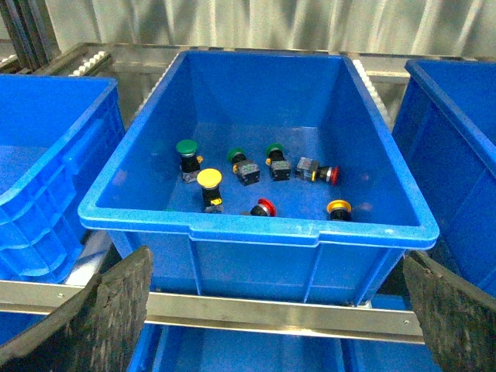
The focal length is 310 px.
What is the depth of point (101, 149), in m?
0.482
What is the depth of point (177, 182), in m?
0.584
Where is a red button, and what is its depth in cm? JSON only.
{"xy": [266, 204], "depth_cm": 50.5}
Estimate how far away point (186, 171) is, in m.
0.577
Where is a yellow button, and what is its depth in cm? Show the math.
Pixel: (208, 178)
Edge pixels: (201, 186), (218, 169)
Apparent span = √((218 − 201)² + (186 − 169)²) = 24 px
Physical span ≈ 4.2 cm
Distance = focal length × physical span / apparent span = 310 × 4.2 / 24 = 54.2 cm
